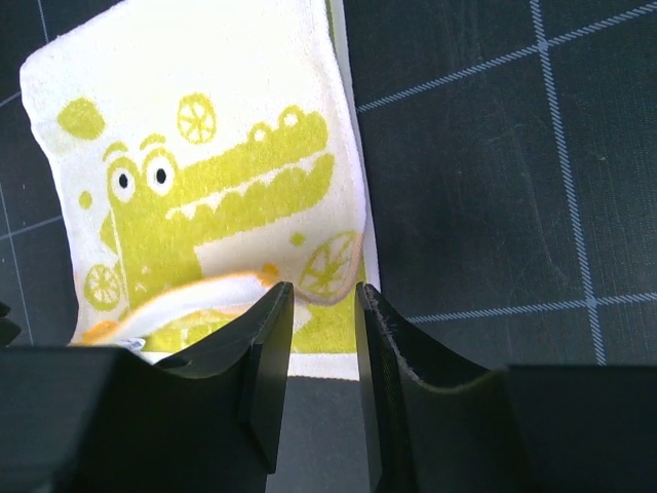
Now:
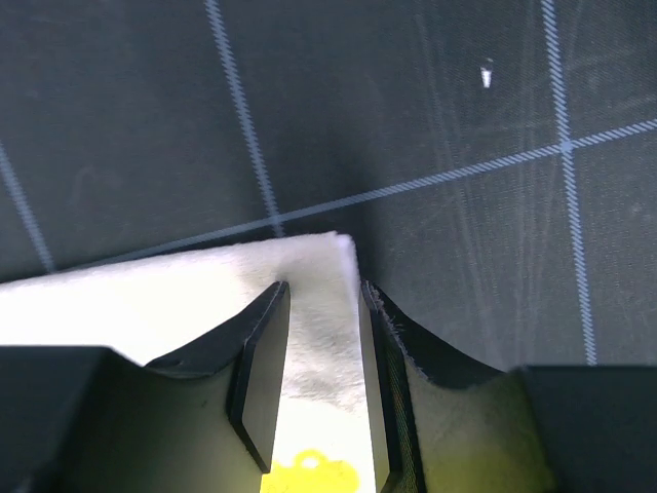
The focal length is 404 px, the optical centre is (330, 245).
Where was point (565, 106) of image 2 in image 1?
out of view
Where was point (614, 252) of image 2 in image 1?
out of view
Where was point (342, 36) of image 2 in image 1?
out of view
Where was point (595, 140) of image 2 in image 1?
out of view
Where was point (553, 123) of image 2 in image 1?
out of view
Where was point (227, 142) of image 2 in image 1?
out of view
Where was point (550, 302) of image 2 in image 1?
out of view
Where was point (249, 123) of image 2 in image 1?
out of view
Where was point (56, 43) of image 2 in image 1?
out of view
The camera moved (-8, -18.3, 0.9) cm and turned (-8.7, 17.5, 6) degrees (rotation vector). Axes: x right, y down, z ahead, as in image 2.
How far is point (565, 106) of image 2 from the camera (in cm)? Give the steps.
In image 1: out of view, so can't triangulate
Estimated depth ≈ 13.0 cm
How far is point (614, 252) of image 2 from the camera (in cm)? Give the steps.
In image 1: out of view, so can't triangulate
Estimated depth ≈ 14.1 cm
